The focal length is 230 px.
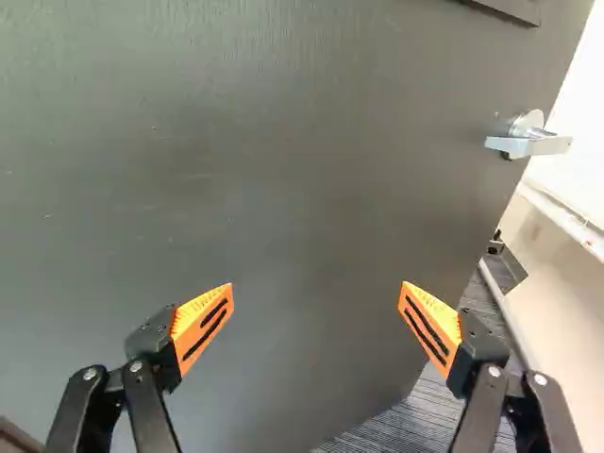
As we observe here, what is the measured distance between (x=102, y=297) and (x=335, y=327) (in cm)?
37.5

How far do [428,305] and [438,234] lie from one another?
1.166 feet

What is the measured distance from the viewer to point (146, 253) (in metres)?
0.247

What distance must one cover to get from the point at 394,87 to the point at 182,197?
27.3 centimetres

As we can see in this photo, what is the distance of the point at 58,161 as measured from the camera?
184 millimetres

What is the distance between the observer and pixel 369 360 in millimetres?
598

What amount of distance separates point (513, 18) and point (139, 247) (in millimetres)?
549

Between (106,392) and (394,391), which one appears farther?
(394,391)

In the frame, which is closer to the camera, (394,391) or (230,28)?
(230,28)

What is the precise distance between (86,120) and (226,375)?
407 millimetres

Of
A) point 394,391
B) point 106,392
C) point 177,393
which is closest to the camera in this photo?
point 106,392

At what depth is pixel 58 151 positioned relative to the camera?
0.593 feet

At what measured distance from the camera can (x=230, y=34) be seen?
0.189 meters

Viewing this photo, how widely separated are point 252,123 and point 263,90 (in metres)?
0.032

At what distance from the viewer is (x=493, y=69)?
31.0 centimetres

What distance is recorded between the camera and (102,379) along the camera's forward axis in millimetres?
98

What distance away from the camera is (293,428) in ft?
2.033

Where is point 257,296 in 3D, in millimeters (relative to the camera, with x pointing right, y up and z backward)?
(-79, -91, -340)

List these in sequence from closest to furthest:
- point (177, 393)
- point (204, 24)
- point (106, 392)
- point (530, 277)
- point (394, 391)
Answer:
point (106, 392)
point (204, 24)
point (177, 393)
point (394, 391)
point (530, 277)

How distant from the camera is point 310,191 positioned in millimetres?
290

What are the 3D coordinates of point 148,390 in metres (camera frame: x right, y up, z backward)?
(-0.067, -0.064, -0.093)

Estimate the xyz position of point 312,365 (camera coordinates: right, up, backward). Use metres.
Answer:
(0.008, -0.286, -0.498)

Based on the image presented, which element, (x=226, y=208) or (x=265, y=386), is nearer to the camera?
(x=226, y=208)
